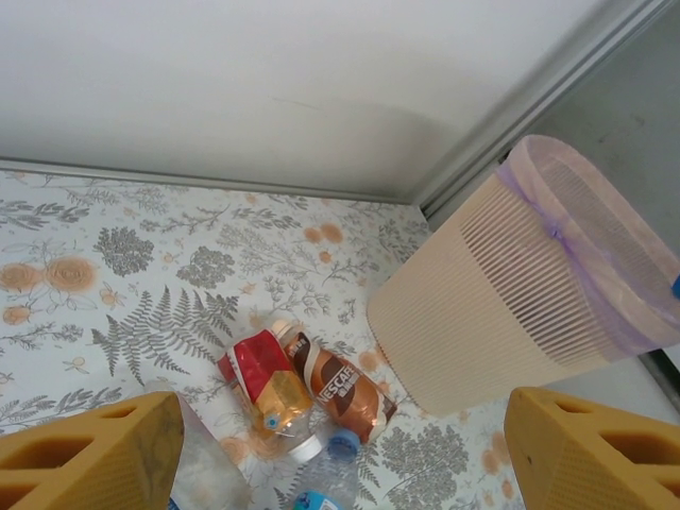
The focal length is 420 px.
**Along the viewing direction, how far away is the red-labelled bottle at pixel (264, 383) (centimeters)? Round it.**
39 centimetres

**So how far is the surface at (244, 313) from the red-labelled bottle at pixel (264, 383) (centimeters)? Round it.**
12 centimetres

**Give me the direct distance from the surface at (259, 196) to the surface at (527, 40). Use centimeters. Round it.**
48 centimetres

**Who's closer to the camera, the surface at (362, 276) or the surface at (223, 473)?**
The surface at (223, 473)

